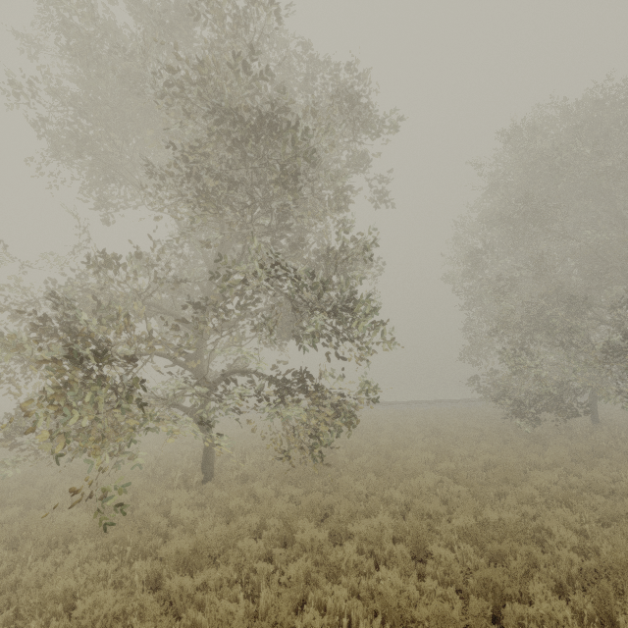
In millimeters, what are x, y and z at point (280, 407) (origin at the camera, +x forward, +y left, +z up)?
(8492, 916, -2534)

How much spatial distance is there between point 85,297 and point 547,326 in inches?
696

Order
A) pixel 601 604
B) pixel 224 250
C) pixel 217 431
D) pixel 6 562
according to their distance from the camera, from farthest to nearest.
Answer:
pixel 217 431, pixel 224 250, pixel 6 562, pixel 601 604

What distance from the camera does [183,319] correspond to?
7797 millimetres

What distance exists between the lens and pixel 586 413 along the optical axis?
1461 cm

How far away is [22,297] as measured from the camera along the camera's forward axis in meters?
9.48

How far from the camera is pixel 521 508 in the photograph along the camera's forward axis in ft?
25.4

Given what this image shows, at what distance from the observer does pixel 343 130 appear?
1049 centimetres

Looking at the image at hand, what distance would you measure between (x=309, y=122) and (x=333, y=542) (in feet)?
36.4

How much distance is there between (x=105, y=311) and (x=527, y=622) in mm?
9232

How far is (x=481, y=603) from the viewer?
181 inches

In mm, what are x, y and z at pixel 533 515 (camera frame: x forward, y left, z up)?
(7926, -5536, -5090)

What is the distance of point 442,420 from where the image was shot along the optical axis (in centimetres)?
2253

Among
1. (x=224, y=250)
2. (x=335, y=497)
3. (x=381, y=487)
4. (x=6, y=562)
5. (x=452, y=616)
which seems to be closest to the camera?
(x=452, y=616)

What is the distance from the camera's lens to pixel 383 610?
4.75 m

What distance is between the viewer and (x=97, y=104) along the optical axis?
9422 mm

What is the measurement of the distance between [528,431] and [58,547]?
1715cm

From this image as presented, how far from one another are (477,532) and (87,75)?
1540 cm

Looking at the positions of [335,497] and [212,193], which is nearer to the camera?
[212,193]

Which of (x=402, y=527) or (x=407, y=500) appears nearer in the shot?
(x=402, y=527)

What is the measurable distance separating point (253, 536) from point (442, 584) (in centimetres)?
392

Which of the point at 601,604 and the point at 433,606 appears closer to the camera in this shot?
the point at 433,606

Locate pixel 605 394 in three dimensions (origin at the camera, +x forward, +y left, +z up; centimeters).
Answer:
(1248, -1161, -322)
